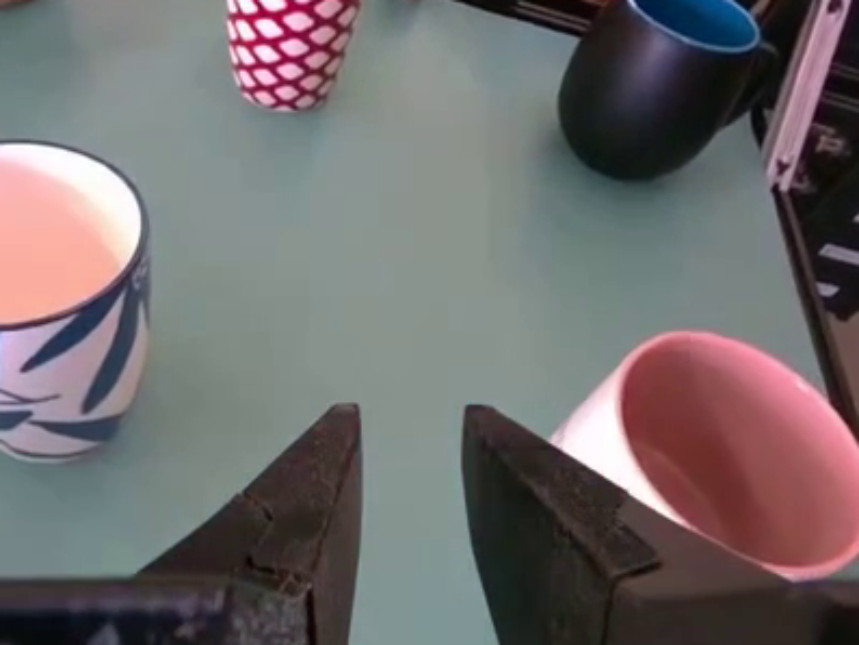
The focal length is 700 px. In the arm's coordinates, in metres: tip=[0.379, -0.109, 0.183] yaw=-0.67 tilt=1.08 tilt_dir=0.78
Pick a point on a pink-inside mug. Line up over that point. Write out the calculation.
Pink-inside mug: at (734, 455)
Going straight down, the gripper lands: below the image
Error right in the image ~ 0.187 m
Error up in the image ~ 0.091 m
Image right, in the arm's axes = (cos(yaw), sin(yaw)) = (cos(-0.67), sin(-0.67)) = (0.784, -0.621)
Image up, in the arm's axes = (-sin(yaw), cos(yaw)) = (0.621, 0.784)
Move = error right * image right + error up * image up = 0.187 * (0.784, -0.621) + 0.091 * (0.621, 0.784) = (0.203, -0.045) m
New position = tip + move = (0.379, -0.109) + (0.203, -0.045) = (0.582, -0.154) m
Length of the move = sqrt(0.203**2 + (-0.045)**2) = 0.208 m
Lined up to begin with (within 0.02 m)? 0.208 >= 0.02, so no
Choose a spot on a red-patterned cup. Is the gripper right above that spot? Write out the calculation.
Red-patterned cup: at (297, 3)
Going straight down, the gripper lands: below the image
Error right in the image ~ -0.019 m
Error up in the image ~ 0.325 m
Image right, in the arm's axes = (cos(yaw), sin(yaw)) = (cos(-0.67), sin(-0.67)) = (0.784, -0.621)
Image up, in the arm's axes = (-sin(yaw), cos(yaw)) = (0.621, 0.784)
Move = error right * image right + error up * image up = -0.019 * (0.784, -0.621) + 0.325 * (0.621, 0.784) = (0.187, 0.267) m
New position = tip + move = (0.379, -0.109) + (0.187, 0.267) = (0.566, 0.158) m
Length of the move = sqrt(0.187**2 + 0.267**2) = 0.326 m
Lined up (within 0.02 m)? 0.326 >= 0.02, so no
